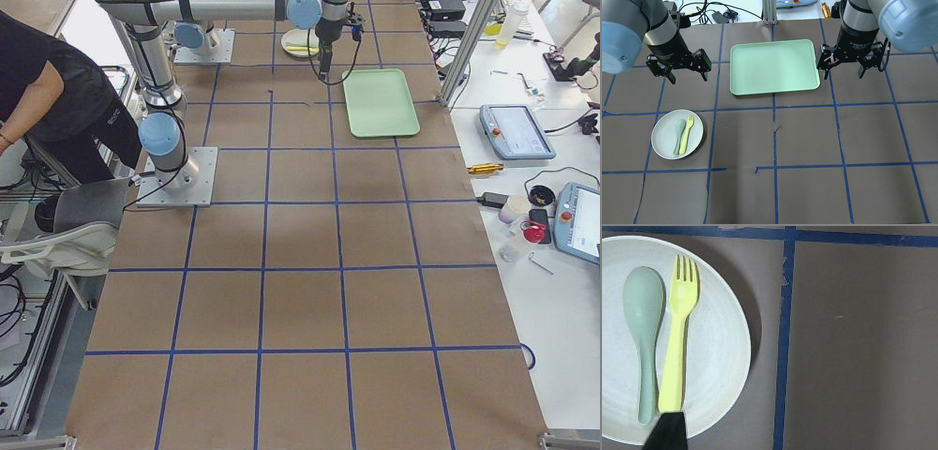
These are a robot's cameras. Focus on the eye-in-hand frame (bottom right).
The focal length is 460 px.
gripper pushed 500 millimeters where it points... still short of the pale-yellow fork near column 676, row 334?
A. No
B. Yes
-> A
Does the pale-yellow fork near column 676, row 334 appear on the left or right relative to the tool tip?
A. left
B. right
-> A
